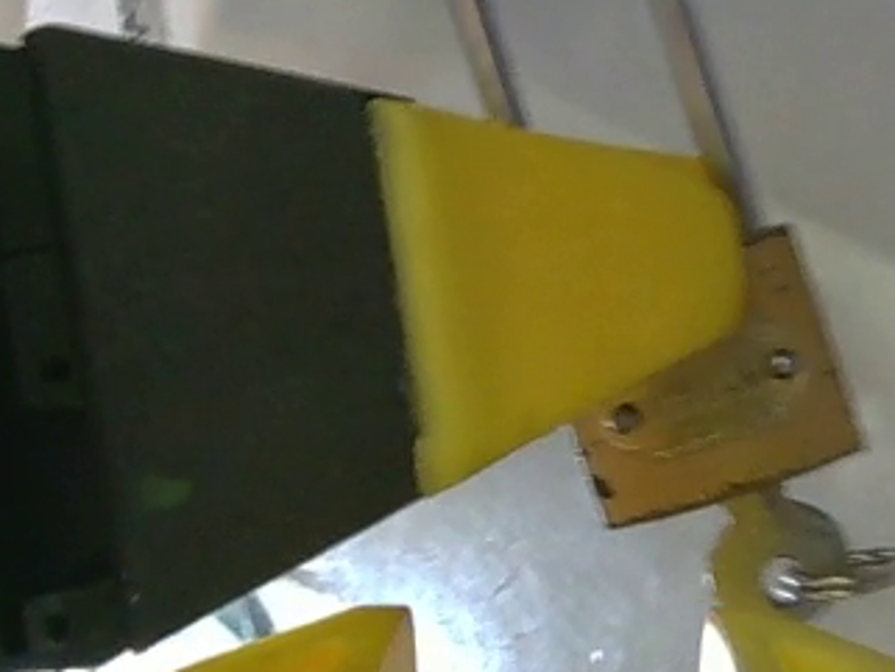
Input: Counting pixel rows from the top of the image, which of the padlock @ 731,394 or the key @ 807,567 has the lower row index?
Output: the padlock
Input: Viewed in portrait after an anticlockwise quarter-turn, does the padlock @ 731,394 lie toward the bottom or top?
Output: top
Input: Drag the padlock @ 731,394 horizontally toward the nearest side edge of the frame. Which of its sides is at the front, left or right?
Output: right
